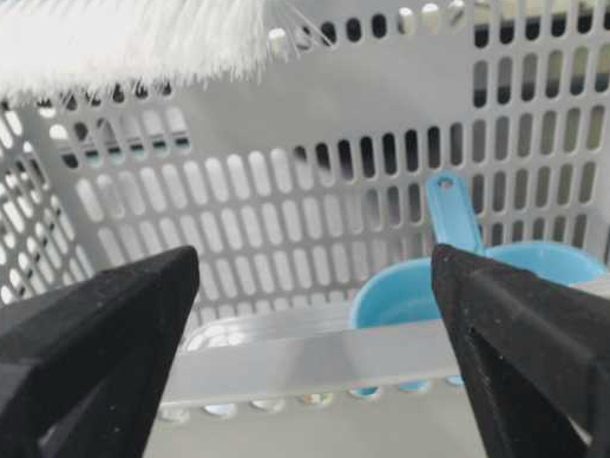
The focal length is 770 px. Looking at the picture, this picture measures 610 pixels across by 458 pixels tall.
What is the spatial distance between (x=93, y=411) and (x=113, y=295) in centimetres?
2.1

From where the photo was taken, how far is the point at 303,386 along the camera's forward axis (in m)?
0.203

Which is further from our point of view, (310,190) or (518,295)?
(310,190)

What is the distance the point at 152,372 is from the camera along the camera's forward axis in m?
0.138

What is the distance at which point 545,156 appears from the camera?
0.483 metres

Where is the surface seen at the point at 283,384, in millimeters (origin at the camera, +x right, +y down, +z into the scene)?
(-6, 42, 205)

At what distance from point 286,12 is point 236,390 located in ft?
0.892

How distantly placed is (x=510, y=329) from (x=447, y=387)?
0.107m

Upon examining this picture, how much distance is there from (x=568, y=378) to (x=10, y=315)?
75 millimetres

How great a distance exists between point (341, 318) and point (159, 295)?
340mm

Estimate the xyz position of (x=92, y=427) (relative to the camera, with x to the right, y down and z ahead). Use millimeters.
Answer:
(-34, 32, 121)

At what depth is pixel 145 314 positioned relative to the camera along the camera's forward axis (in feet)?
0.428

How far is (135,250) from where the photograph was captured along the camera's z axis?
52.1 centimetres

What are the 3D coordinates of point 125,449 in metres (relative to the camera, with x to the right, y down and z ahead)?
(-0.030, 0.036, 0.126)

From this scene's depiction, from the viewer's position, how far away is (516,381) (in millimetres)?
127

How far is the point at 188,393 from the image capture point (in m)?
0.208

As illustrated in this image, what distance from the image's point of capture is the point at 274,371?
208 millimetres

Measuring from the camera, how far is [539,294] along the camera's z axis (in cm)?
11.4

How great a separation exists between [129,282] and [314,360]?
9.4cm

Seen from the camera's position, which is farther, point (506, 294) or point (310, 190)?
point (310, 190)

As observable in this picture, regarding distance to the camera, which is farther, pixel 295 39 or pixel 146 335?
pixel 295 39
